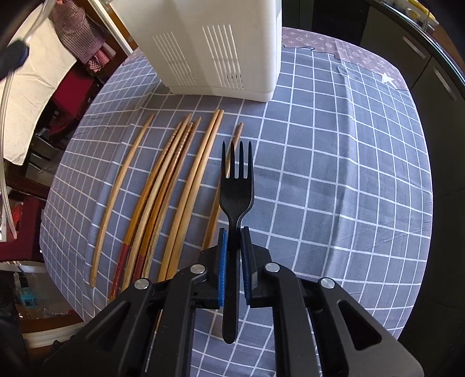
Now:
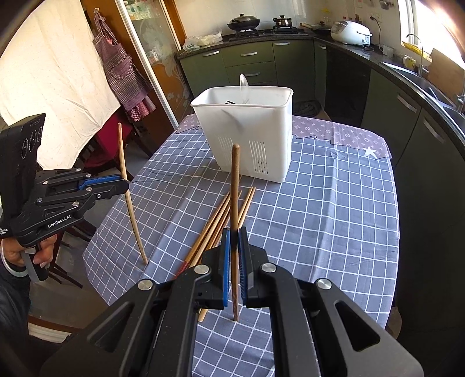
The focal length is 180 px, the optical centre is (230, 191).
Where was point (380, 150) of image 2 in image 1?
[398, 80]
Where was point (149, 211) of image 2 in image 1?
[85, 172]
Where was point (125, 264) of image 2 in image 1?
[69, 250]
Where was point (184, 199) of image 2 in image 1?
[120, 145]
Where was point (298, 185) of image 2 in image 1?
[295, 106]
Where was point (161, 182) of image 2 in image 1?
[98, 129]
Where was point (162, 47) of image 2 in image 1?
out of view
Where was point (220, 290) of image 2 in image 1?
on the gripper
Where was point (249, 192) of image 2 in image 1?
[214, 118]
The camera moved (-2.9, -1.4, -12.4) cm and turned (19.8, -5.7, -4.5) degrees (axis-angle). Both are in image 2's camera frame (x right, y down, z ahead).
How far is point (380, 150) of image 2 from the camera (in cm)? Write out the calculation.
Match in image 1: (398, 80)
Lens distortion: too large to triangulate
Depth by eye ~ 30.1 cm
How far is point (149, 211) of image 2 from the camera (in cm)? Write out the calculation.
Match in image 1: (85, 172)
Lens distortion: too large to triangulate
Depth by eye ~ 35.0 cm
